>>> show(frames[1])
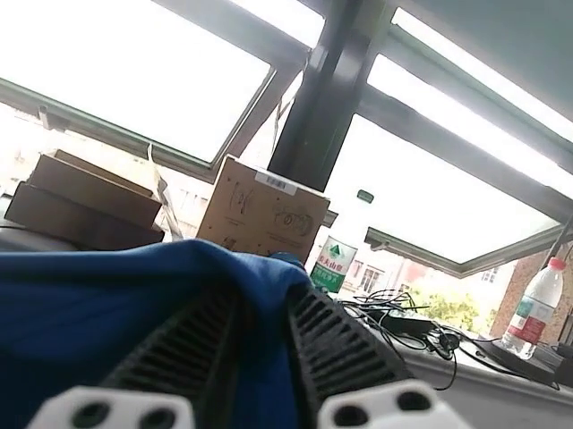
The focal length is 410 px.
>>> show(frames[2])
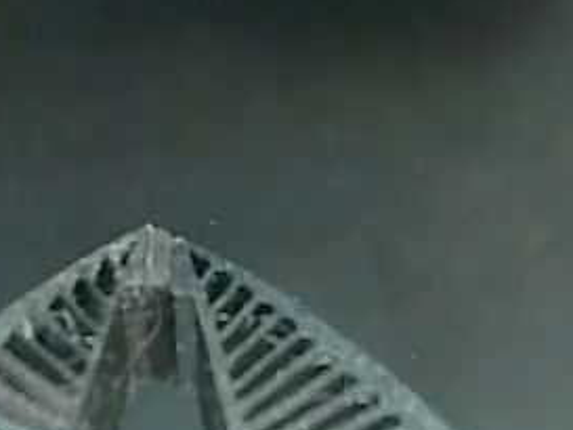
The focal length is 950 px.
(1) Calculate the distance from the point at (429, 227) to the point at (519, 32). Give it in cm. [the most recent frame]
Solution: Close to 5.8 cm.
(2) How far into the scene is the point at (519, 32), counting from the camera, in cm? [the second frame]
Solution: Around 25.4 cm.
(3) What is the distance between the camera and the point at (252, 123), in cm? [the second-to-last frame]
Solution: Estimated at 80.0 cm.
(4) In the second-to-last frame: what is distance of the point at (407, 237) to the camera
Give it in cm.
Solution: Close to 110.5 cm.
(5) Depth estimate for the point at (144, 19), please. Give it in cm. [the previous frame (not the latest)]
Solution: The point at (144, 19) sits about 68.6 cm away.
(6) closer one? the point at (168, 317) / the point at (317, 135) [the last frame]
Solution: It looks like the point at (168, 317) is nearer.
